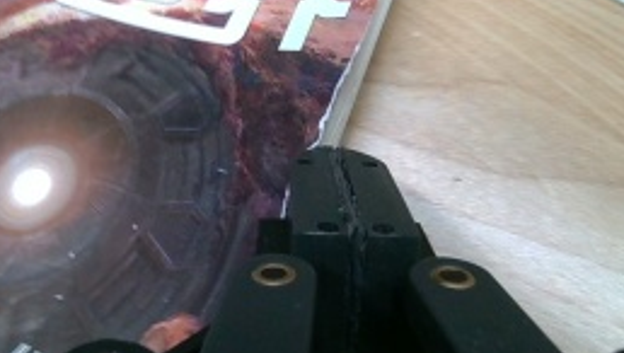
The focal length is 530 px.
camera-to-spot at x=245, y=308 distance: 0.062 meters
measured distance the spot at x=245, y=308 to the spot at x=407, y=122: 0.075 meters
d_depth(the spot at x=105, y=102, the spot at x=240, y=281): 0.058 meters
depth reading for the spot at x=603, y=172: 0.117 meters
